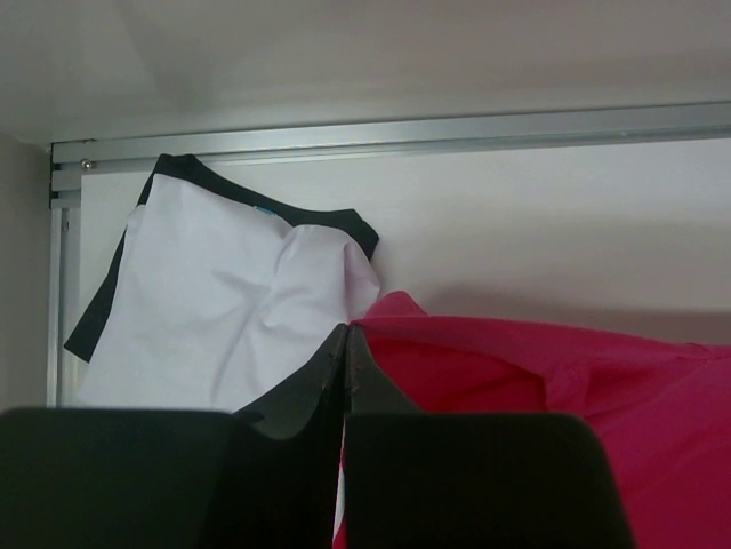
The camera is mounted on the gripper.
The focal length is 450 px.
Report the depth value at the spot at (23, 162).
43.5 centimeters
need distance the spot at (265, 187) to the spot at (689, 120)
40.1 centimeters
How far is the spot at (440, 493) from where the picture was taken?
3.0 centimeters
How far back from the lens is the spot at (304, 128)?
43.6 centimeters
Determine whether the spot at (345, 291) is located at a distance greater than 20 centimeters from the camera.
yes
